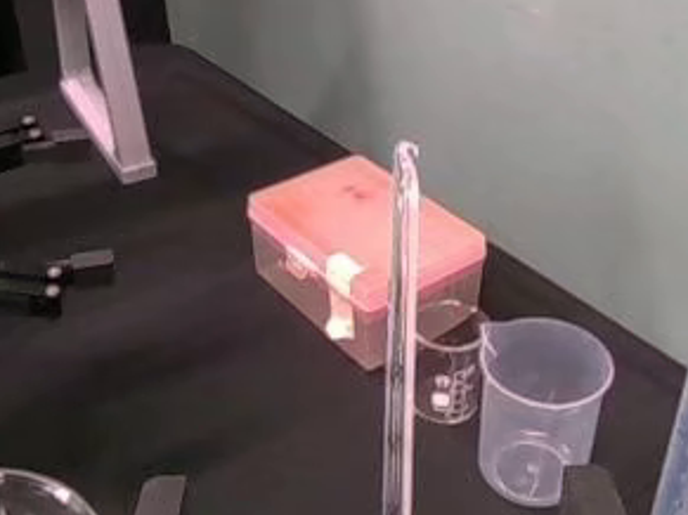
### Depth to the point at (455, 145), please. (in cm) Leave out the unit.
103.2

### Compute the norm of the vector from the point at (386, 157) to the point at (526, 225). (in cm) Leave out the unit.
23.8

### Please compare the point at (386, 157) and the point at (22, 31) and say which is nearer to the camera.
point at (22, 31)

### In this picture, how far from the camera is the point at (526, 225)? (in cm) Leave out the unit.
98.5

